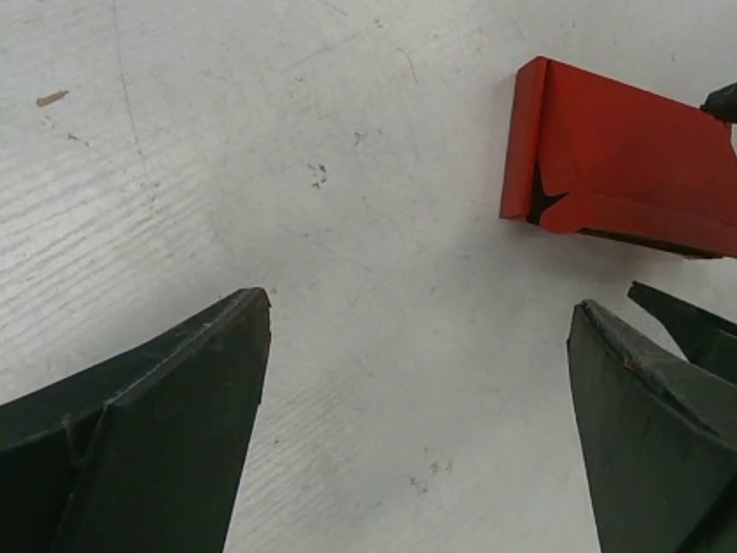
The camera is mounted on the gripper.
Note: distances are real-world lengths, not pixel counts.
<question>How distant is point (363, 377) from point (261, 431)?</question>
<answer>50 millimetres</answer>
<question>How distant is point (650, 426) from point (237, 518)?</question>
<answer>245 millimetres</answer>
<question>How distant is point (342, 349) from point (147, 357)?</question>
<answer>211 millimetres</answer>
<question>Which one is deeper in the image, point (650, 426) or point (237, 518)?</question>
<answer>point (237, 518)</answer>
<question>Can you tell me which is farther away, point (147, 357) or point (499, 277)?</question>
<answer>point (499, 277)</answer>
<question>Given 200 millimetres, is point (363, 377) nearer the camera than that? Reply YES or NO.</question>
<answer>NO</answer>
